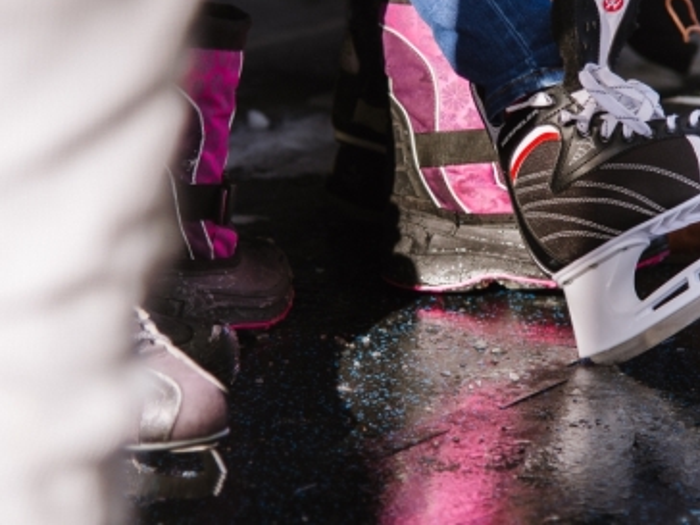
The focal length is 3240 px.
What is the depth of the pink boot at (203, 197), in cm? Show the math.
Endpoints: (244, 11), (197, 320)
Physical size ≈ 27.5 cm
Size in the image = √((244 - 197)² + (320 - 11)²) = 313 px
Depth = focal length × physical size / size in the image = 3240 × 27.5 / 313 = 284.7 cm
